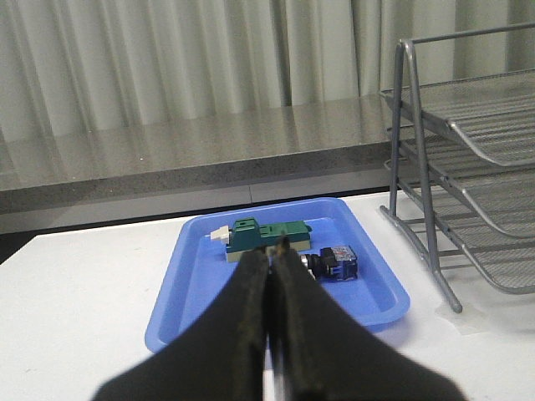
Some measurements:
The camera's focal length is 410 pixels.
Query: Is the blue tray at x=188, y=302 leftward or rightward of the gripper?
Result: Left.
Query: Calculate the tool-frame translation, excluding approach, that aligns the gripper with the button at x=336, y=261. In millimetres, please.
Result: 85 mm to the right, 183 mm down.
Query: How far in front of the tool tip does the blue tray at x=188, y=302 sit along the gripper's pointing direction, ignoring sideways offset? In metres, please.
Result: About 0.312 m.
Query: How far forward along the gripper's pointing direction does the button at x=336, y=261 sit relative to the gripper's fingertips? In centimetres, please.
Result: About 32.1 cm.
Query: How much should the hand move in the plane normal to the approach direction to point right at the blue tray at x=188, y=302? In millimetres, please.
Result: 89 mm to the left, 230 mm down.
